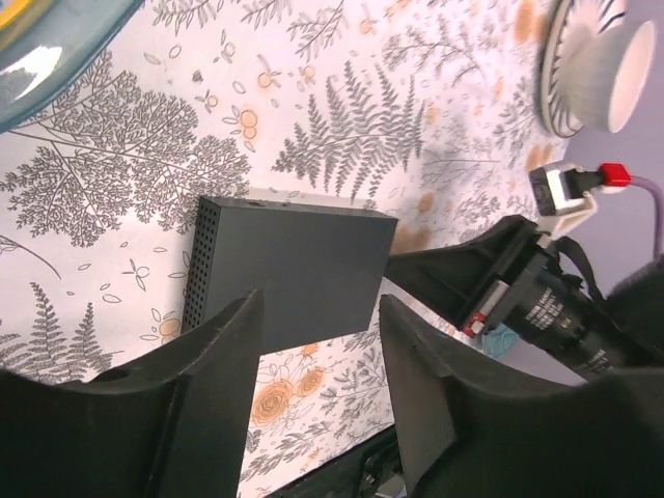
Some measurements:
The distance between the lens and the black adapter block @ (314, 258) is 27cm.
